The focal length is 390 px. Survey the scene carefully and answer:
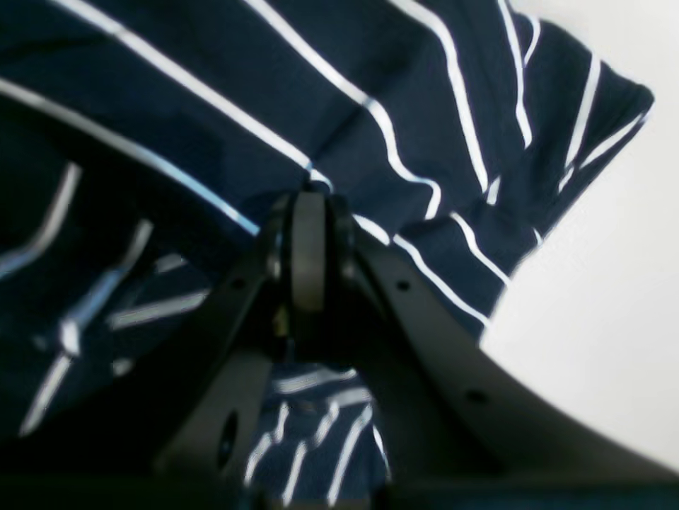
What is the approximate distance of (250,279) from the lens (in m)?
0.08

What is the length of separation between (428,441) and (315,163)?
0.351ft

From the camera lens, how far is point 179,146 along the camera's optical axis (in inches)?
5.02

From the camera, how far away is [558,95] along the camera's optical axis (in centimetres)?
17.6

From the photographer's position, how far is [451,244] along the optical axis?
181 millimetres

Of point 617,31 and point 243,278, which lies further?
point 617,31

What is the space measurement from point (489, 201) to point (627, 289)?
160 mm

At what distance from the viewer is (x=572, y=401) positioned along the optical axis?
0.31 m

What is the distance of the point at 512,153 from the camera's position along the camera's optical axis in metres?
0.18

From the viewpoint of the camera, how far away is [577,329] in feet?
0.89

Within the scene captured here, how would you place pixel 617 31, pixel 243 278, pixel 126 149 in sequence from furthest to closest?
pixel 617 31 > pixel 126 149 > pixel 243 278

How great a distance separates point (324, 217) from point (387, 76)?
0.238 feet

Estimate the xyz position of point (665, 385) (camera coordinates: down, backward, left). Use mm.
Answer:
(115, -355, -287)

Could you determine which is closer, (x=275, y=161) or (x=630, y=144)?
(x=275, y=161)

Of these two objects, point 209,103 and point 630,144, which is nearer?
point 209,103

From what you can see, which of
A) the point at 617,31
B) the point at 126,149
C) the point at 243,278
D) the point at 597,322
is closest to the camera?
the point at 243,278

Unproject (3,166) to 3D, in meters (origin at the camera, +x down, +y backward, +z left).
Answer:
(-0.028, -0.114, 0.104)

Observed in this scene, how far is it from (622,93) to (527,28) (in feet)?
0.19

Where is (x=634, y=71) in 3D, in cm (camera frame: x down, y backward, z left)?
(-9.0, -19.7, -14.5)

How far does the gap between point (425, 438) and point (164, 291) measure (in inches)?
4.49

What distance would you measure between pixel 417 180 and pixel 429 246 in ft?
0.10

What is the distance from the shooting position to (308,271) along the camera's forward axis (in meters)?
0.09

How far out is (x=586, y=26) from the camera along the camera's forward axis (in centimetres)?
17.8
